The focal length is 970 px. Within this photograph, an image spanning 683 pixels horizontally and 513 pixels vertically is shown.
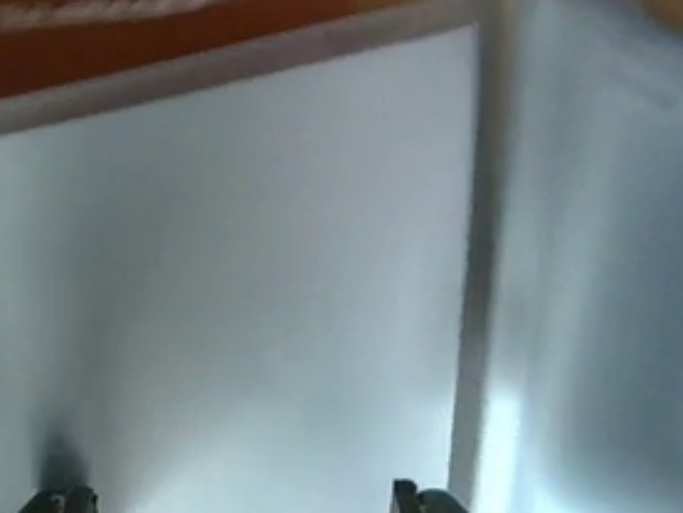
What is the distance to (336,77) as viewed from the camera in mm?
82

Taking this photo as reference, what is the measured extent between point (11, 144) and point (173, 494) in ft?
0.150

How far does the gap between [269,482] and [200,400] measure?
0.016m

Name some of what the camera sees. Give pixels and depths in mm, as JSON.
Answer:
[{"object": "grey inner sleeve", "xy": [196, 277], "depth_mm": 89}]

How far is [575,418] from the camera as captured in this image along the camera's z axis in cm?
10.6

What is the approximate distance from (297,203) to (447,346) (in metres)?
0.027

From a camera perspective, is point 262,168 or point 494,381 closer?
point 262,168

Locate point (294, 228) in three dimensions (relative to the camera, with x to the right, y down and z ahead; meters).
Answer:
(-0.004, -0.003, 0.089)

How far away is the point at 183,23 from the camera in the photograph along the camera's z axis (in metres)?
0.095

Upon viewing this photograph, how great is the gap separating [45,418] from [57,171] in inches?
1.08

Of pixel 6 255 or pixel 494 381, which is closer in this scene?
pixel 6 255

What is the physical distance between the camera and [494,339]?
107mm

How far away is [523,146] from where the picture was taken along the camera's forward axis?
0.091 metres

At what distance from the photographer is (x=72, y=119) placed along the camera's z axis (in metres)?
0.077

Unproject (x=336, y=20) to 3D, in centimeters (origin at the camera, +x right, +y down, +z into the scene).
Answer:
(0.0, -2.0, 8.3)

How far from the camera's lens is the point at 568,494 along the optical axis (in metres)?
0.114

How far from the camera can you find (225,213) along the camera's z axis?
0.283 ft
